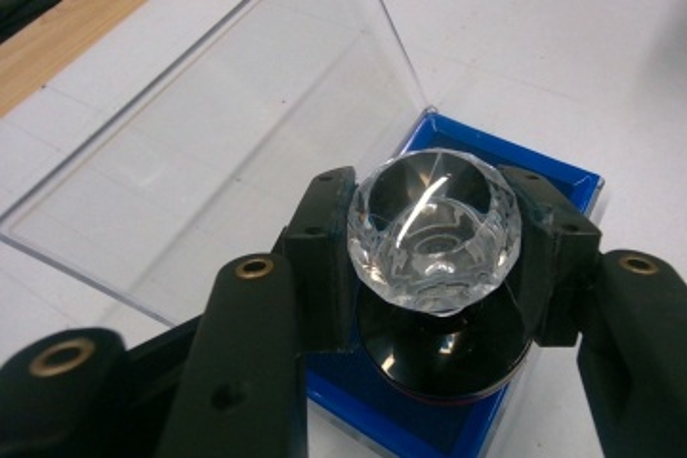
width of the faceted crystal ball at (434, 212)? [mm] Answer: 40 millimeters
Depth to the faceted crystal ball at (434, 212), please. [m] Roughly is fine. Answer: 0.10 meters or so.
